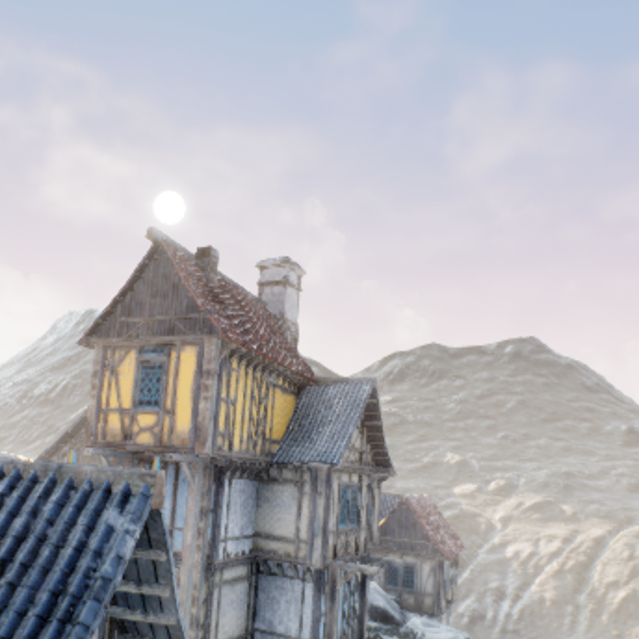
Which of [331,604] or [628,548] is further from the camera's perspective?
[628,548]

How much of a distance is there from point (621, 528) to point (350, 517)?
62.4m

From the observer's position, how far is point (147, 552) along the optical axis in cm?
508

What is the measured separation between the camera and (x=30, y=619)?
3.79m

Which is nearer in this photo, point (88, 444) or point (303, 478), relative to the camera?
point (88, 444)

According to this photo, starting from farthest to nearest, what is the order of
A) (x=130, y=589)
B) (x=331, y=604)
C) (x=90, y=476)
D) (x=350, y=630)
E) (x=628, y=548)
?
(x=628, y=548) > (x=350, y=630) > (x=331, y=604) > (x=130, y=589) > (x=90, y=476)

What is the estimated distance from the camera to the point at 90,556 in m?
4.20

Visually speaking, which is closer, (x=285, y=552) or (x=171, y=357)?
(x=171, y=357)

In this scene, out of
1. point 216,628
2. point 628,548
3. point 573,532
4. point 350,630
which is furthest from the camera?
point 573,532

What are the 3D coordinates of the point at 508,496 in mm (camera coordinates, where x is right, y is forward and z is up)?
(24579, 79760, -24327)

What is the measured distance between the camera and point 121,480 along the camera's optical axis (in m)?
4.80

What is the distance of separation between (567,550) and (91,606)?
68.8 metres

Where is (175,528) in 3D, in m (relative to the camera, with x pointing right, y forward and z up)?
(-4.16, 16.00, -6.07)

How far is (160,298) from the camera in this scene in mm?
16464

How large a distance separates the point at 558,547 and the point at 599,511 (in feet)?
41.9

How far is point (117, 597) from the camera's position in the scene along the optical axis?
17.9 feet

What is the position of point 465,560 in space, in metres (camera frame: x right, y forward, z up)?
(15.19, 62.33, -26.06)

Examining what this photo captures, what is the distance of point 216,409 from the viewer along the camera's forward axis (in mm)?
15069

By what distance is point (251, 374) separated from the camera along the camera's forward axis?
1710cm

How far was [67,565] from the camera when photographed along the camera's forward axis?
4.15m

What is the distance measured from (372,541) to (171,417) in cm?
1276

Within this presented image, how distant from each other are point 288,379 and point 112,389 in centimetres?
573

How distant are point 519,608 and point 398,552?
2874cm
